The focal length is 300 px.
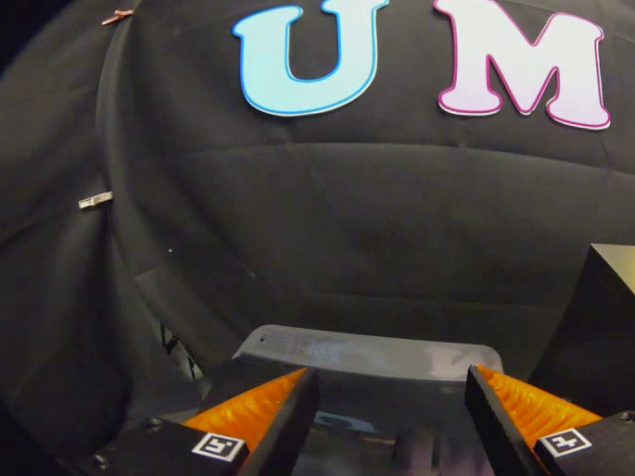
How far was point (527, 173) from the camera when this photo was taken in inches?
17.78

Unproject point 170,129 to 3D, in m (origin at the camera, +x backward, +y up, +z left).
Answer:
(-0.647, 0.303, 0.384)

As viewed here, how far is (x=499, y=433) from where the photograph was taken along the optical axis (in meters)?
0.072

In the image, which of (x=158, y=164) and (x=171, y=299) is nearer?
(x=158, y=164)

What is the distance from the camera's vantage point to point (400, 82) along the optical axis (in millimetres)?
463

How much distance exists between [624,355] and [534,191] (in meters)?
0.458

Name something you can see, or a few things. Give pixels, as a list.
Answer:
- washing machine (367, 347)

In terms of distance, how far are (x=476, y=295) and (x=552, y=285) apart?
0.185 m

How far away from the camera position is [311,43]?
476 mm

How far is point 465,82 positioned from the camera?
0.425 meters

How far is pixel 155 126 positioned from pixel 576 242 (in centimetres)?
104.4

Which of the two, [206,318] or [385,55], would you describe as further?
[206,318]

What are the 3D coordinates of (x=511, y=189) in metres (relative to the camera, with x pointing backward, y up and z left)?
(-0.475, 0.111, -0.354)

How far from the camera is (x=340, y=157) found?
55.7 cm

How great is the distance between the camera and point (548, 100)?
1.244 ft

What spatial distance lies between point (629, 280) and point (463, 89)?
46.2 cm

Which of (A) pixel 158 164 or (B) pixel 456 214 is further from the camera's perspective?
(A) pixel 158 164

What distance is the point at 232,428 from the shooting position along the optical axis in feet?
0.289
